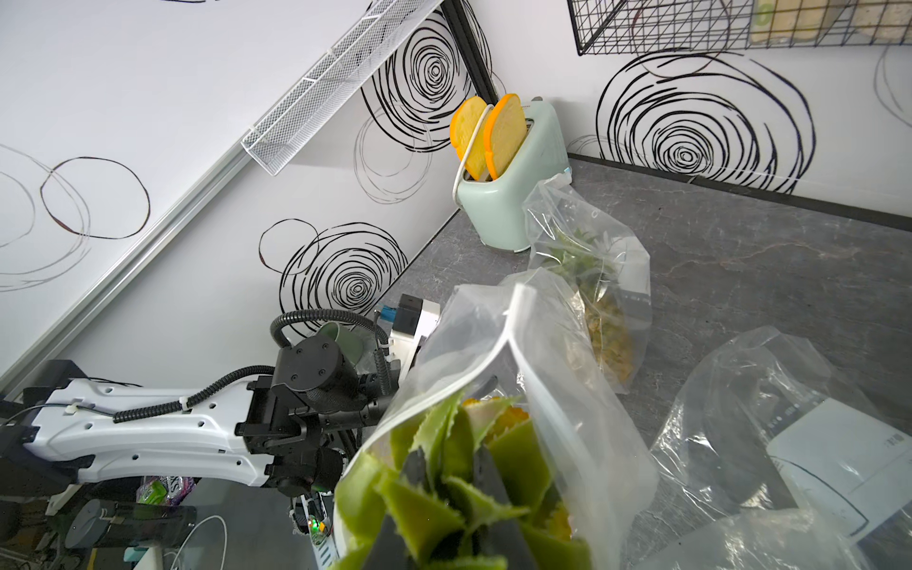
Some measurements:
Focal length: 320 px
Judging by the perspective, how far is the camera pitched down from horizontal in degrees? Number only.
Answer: 46
